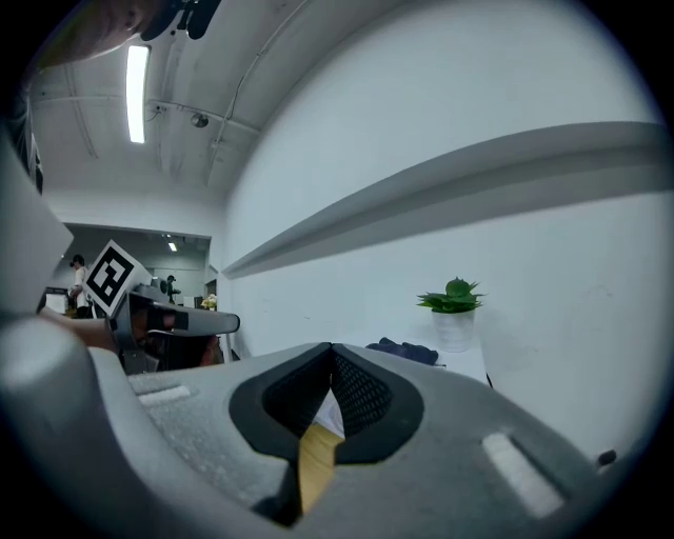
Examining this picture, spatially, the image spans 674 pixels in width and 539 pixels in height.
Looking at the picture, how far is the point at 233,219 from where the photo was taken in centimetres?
194.6

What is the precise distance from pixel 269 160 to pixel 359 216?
106.9 cm

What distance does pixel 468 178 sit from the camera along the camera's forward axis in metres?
0.384

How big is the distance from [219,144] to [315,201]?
2284 mm

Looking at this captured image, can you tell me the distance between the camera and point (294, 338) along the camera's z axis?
3.331ft

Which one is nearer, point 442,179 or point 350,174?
point 442,179

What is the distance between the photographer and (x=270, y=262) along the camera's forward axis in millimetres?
1325

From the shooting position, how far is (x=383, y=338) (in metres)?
0.371

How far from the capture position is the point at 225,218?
2.617 m

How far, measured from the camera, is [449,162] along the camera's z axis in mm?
338

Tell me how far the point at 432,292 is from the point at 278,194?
39.17 inches

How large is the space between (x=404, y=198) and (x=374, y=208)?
13.4 centimetres

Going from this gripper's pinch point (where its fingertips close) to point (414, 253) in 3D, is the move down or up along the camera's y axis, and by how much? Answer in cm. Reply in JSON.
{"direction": "up", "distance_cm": 10.0}

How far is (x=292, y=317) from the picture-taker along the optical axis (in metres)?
1.040

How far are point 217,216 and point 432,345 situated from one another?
3.509 metres

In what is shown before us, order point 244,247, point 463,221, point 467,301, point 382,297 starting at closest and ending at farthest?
point 467,301
point 463,221
point 382,297
point 244,247

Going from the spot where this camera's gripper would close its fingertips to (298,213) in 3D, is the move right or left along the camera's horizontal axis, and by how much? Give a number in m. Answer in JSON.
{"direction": "left", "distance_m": 0.171}

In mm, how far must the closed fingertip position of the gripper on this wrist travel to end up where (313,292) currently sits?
801

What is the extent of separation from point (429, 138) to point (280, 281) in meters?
1.175

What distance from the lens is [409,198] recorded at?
0.536 meters

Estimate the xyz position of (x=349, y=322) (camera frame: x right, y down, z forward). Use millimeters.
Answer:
(66, 257, 704)

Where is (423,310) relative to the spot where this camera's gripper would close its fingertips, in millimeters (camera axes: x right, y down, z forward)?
(308, 94, 380)

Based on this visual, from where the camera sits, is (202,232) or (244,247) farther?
(202,232)

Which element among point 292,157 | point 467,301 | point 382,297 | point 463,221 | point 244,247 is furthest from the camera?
point 244,247

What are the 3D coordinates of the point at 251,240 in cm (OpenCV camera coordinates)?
(-71.3, -22.3, 126.0)

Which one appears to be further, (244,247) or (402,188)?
(244,247)

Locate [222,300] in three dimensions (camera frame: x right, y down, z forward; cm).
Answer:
(-203.0, 61.7, 251.2)
